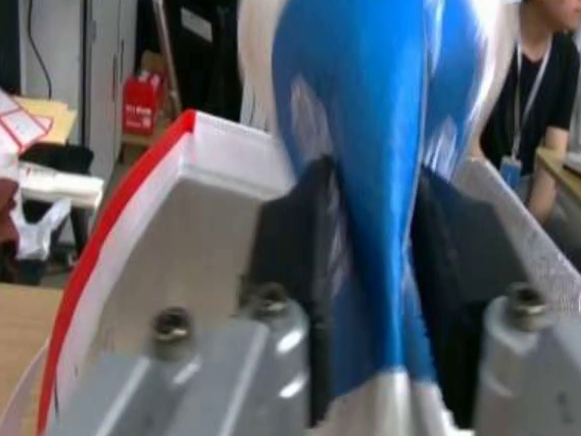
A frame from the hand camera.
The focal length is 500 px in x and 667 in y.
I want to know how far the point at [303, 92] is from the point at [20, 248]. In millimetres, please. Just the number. 912
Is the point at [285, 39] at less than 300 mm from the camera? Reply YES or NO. YES
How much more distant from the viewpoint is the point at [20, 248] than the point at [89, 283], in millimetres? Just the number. 710
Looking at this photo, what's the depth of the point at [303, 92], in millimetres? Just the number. 135
